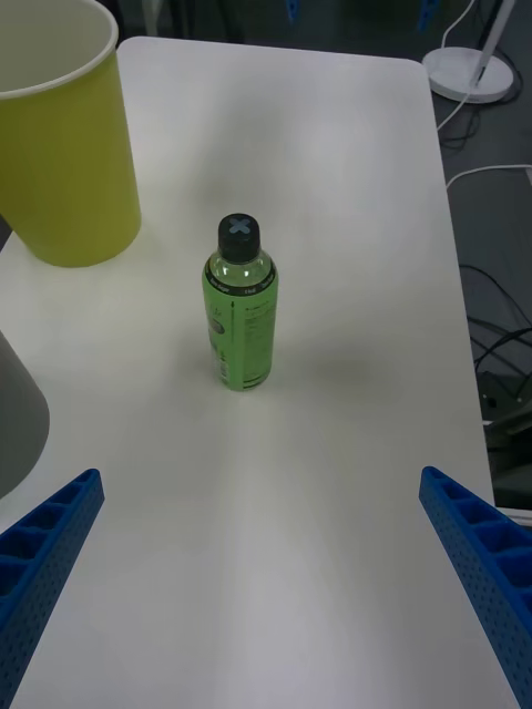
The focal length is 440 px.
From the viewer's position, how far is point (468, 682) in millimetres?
344

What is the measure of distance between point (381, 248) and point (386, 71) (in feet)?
1.560

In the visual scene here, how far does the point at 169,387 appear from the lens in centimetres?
47.1

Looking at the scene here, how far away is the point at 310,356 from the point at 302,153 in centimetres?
37.7

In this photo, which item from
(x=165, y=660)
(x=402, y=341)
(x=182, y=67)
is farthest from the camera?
(x=182, y=67)

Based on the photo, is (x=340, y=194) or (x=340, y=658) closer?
(x=340, y=658)

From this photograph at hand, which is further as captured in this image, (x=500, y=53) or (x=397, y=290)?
(x=500, y=53)

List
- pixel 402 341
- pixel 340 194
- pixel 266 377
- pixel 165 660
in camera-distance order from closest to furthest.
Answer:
pixel 165 660
pixel 266 377
pixel 402 341
pixel 340 194

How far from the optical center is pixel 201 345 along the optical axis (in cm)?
50.1

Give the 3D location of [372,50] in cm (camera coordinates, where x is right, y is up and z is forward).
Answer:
(61.3, 173.2, 243.8)

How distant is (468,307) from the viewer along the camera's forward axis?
1.598m

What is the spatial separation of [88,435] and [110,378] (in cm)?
6.7

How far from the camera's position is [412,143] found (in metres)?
0.713

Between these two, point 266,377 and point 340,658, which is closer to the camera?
point 340,658

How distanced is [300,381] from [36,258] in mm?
379

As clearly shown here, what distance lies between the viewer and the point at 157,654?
347 mm

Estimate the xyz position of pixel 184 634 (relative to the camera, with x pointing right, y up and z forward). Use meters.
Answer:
(-0.066, -0.228, 0.355)

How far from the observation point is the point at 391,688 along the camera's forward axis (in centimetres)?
34.0

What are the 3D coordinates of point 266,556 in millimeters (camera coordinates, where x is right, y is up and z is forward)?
(2, -178, 387)

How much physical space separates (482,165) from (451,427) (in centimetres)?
200.2

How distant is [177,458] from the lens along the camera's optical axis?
0.431 m

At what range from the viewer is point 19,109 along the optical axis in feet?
1.191

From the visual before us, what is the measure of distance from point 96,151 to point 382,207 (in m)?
0.391
